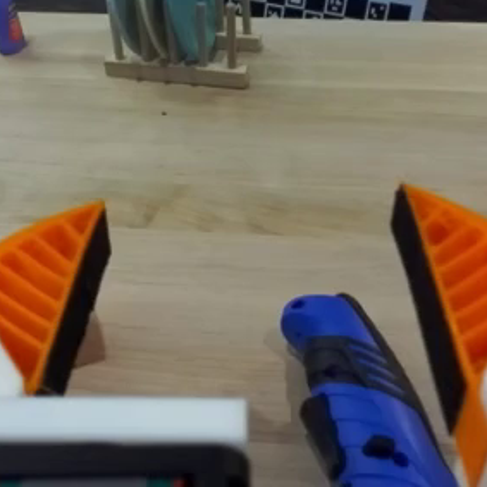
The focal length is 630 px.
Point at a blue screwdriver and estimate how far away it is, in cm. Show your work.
Location: (369, 401)
Edge pixels: (305, 424), (406, 378)
Span in pixels = sqrt((406 - 305)^2 + (424 - 378)^2) = 111 px
Real span: about 5.0 cm
Depth = focal length * real span / span in pixels = 630 * 5.0 / 111 = 28.4 cm
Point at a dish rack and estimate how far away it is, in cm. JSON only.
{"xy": [174, 14], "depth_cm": 50.6}
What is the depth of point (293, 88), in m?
0.54
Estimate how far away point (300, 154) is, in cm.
47.0
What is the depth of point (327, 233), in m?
0.41
